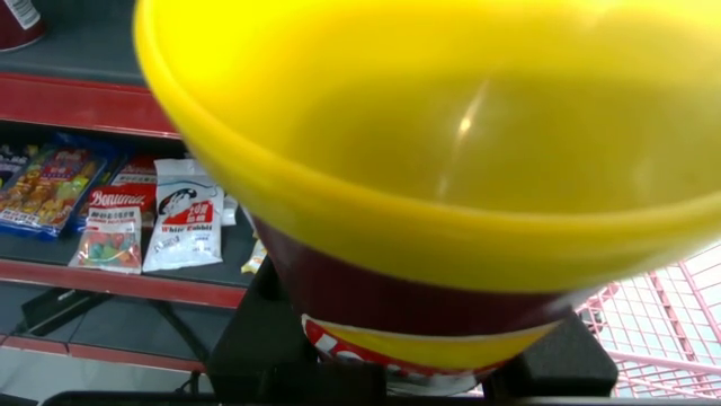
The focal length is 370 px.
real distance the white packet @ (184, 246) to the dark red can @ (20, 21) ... 42.1cm.
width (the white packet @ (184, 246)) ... 11.4cm.
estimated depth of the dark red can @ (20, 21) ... 30.4cm.
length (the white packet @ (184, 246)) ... 20.9cm.
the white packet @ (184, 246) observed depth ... 65.9cm.
